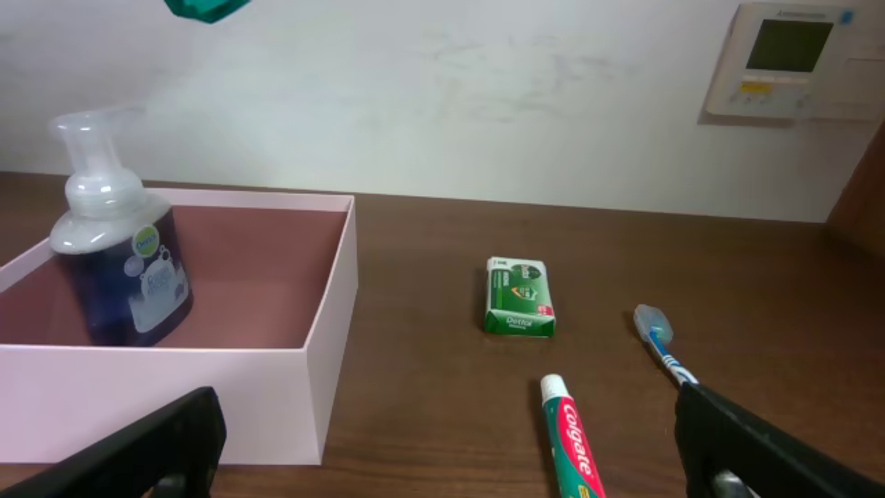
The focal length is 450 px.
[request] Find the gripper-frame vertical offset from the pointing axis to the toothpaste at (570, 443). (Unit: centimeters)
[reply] 14.6 cm down.
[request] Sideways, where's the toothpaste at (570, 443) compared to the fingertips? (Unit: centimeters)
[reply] 7.8 cm to the right.
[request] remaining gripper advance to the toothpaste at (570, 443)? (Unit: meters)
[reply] 0.122 m.
